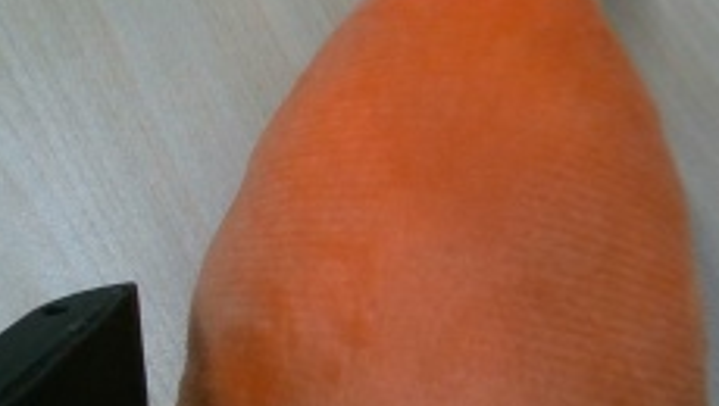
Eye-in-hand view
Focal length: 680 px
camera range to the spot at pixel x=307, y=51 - 14.0 centimetres
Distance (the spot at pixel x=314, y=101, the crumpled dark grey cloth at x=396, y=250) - not in this picture
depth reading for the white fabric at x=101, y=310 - not in view
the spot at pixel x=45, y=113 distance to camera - 14.0 centimetres
